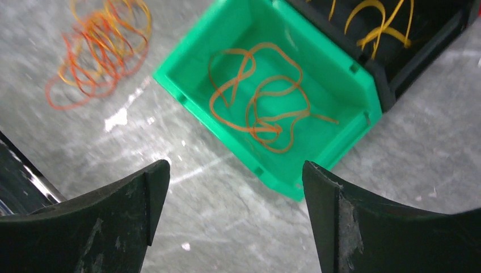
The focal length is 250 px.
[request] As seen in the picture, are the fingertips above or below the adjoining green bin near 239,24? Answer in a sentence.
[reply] In the picture, the fingertips are below the adjoining green bin near 239,24.
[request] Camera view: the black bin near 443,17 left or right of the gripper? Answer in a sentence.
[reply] From the hand's current position, the black bin near 443,17 is to the right.
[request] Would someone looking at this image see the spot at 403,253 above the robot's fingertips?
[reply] No.
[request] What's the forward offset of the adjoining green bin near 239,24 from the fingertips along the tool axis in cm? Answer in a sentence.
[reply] The adjoining green bin near 239,24 lies ahead of the gripper tips, along the gripper axis, by 16.7 centimetres.
